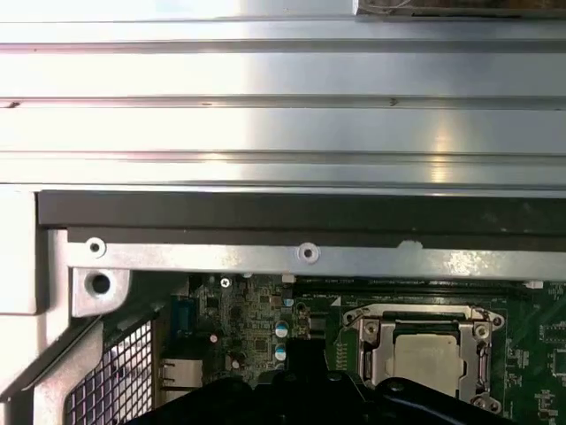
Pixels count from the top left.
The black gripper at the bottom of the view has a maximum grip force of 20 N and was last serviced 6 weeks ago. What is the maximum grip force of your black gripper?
20 N
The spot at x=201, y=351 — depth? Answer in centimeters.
Approximately 21.4cm
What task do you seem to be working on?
Assembling or servicing a computer
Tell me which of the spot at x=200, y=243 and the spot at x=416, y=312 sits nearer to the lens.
The spot at x=200, y=243
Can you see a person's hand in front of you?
No, there is no person's hand in view.
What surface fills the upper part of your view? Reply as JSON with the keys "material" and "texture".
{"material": "silvery metal", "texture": "ribbed"}
